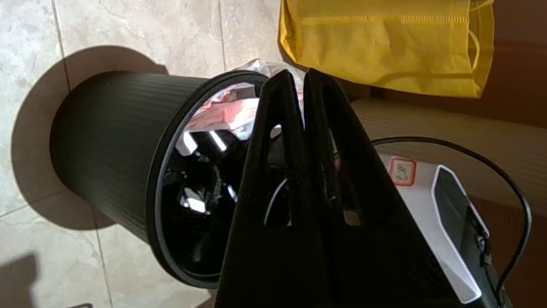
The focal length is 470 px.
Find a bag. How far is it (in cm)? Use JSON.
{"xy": [405, 41], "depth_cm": 80.6}
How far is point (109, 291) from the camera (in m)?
0.753
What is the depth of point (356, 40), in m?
0.858
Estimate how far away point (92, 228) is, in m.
0.710
